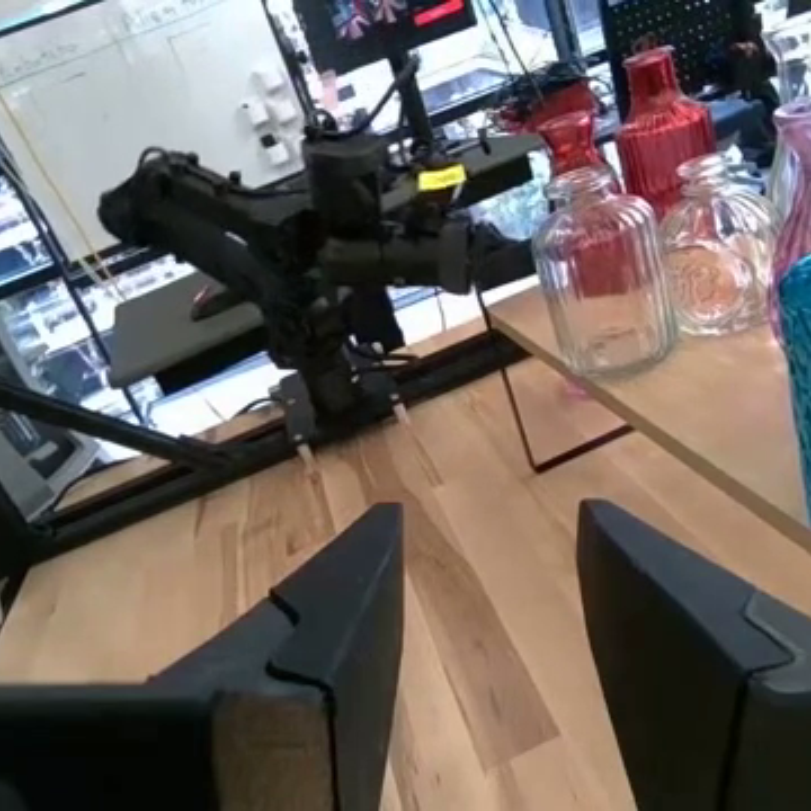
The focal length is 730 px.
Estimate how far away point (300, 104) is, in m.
3.06
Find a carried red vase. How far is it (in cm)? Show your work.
Pixel: (667, 134)
Opposite edges: (615, 141), (710, 121)
Size in pixels = √((710 − 615)² + (141 − 121)²) = 97 px
Real size ≈ 5.7 cm
Distance = focal length × real size ÷ size in pixels = 730 × 5.7 ÷ 97 = 42.9 cm
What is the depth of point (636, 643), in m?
0.08
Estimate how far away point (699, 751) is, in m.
0.07
